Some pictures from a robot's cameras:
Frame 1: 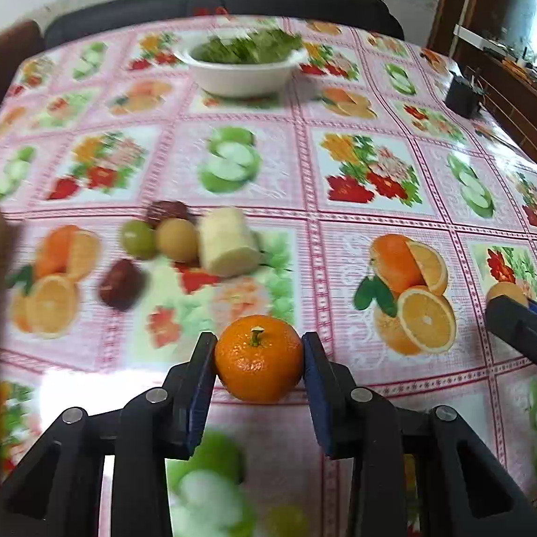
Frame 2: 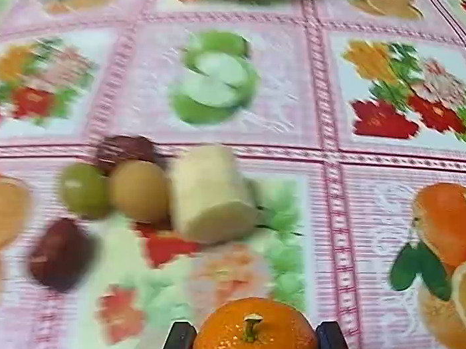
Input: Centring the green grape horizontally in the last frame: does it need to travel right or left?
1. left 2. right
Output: 2.
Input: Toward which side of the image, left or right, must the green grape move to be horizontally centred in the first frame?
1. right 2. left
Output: 1.
